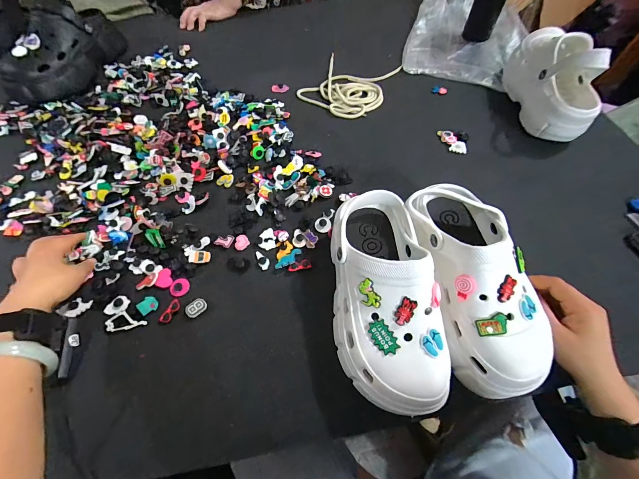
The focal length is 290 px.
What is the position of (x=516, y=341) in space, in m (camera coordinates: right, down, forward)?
(0.191, 0.099, 0.281)

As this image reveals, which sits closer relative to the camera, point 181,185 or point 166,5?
point 181,185

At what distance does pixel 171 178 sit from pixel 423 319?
443 mm

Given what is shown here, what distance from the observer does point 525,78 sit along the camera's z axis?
1.745 feet

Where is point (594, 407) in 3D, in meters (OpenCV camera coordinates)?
(0.288, 0.176, 0.303)

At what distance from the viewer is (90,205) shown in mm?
467

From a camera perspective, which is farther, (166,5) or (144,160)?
(166,5)

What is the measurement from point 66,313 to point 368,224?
1.343 ft

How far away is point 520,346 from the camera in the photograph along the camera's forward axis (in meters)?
0.280

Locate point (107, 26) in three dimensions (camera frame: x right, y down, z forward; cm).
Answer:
(-47.2, -47.4, 64.5)

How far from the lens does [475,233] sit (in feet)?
1.224

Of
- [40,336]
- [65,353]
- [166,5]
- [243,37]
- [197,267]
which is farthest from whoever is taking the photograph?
[166,5]

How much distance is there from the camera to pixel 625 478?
0.292m

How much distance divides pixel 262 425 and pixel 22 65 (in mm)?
776

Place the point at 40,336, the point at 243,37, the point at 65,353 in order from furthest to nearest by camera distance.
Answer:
1. the point at 243,37
2. the point at 65,353
3. the point at 40,336

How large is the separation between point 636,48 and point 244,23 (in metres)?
2.064

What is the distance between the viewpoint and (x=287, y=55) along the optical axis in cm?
67.4

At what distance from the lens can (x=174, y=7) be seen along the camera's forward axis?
884mm

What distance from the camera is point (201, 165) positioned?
50.8 cm

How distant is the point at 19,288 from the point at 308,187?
377 millimetres

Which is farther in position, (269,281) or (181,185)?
(181,185)

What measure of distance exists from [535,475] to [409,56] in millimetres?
795

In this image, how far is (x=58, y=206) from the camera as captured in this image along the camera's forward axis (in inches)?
18.41
